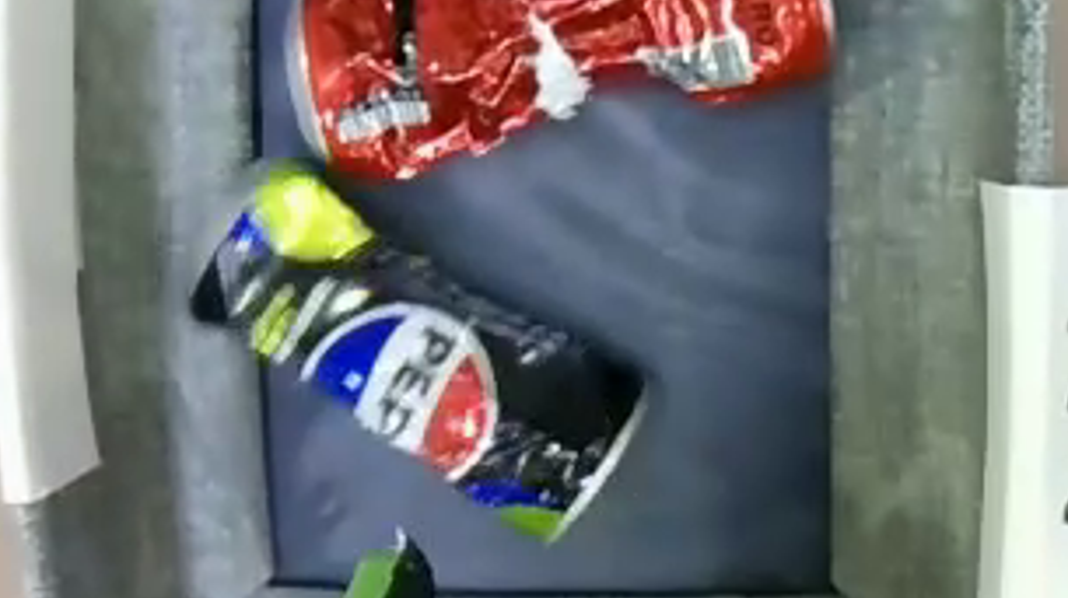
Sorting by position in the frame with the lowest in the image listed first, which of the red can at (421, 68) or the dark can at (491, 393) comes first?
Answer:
the dark can
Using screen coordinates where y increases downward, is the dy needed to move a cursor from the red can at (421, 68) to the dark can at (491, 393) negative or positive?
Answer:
positive
